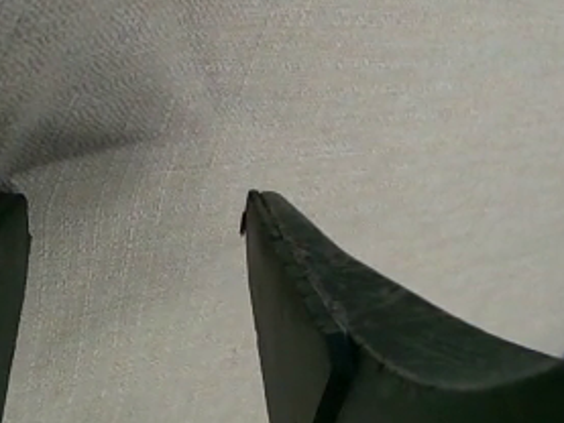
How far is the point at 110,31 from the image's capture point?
5.26 inches

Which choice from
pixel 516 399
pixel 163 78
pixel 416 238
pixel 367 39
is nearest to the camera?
pixel 516 399

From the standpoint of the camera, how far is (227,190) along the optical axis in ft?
0.580

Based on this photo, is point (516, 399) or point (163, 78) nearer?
point (516, 399)

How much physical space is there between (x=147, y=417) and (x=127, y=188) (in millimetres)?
72

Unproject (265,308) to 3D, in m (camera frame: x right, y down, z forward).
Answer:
(-0.003, 0.014, 0.124)

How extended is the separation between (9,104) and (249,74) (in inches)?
2.10

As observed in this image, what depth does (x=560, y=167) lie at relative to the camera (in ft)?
0.909

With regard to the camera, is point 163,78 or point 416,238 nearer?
point 163,78

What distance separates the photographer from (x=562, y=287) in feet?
1.103

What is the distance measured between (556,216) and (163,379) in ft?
0.531

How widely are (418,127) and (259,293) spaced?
0.314 feet

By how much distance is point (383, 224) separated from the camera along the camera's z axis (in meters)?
0.225

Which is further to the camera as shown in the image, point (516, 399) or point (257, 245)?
point (257, 245)

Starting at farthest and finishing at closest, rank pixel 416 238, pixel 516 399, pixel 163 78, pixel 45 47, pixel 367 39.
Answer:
pixel 416 238
pixel 367 39
pixel 163 78
pixel 45 47
pixel 516 399

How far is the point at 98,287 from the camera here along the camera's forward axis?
0.169 m

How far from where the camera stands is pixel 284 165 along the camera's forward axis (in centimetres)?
18.4

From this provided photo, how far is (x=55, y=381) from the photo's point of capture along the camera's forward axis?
0.578 feet

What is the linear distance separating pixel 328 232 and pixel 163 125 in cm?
6.9

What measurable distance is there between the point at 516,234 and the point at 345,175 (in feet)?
0.340

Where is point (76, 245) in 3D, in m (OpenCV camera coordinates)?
(-0.042, 0.007, 0.159)

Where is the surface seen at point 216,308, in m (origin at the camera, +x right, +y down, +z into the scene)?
(-0.016, 0.023, 0.199)

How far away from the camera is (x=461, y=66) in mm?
208
